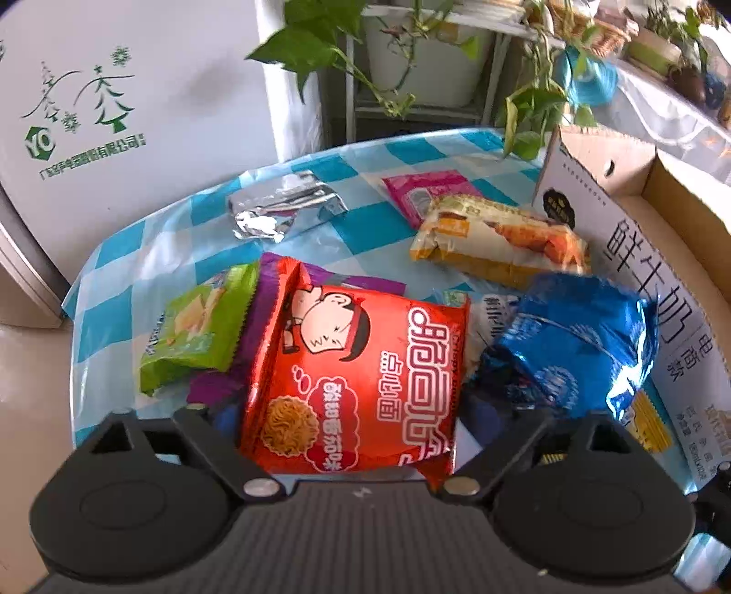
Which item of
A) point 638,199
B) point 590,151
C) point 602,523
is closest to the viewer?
point 602,523

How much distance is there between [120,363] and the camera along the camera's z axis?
183 mm

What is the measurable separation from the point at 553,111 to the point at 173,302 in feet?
1.473

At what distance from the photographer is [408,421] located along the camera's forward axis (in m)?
0.125

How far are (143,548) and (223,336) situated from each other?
0.114 m

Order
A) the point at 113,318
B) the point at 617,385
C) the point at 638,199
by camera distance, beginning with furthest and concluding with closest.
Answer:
1. the point at 638,199
2. the point at 113,318
3. the point at 617,385

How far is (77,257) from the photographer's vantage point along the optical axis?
44.0 centimetres

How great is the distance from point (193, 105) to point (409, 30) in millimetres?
218

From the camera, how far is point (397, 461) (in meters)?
0.120

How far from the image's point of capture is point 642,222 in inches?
10.09

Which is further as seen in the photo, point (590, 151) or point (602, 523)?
point (590, 151)

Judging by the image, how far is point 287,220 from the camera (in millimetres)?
241

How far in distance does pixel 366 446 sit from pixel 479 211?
15.8 cm

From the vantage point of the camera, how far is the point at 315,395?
0.124 metres

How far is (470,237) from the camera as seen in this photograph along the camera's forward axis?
0.623 ft

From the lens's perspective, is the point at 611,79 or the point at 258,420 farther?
the point at 611,79

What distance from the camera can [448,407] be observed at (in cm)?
12.8

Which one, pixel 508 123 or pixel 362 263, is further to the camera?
pixel 508 123

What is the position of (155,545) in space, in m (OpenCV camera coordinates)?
(-0.035, 0.040, 0.039)

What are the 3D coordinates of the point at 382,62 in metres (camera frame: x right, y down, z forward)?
(0.035, -0.422, 0.475)

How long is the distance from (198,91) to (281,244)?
0.189 m

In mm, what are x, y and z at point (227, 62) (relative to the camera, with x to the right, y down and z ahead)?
(-122, -222, 232)

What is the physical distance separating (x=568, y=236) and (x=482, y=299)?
69mm
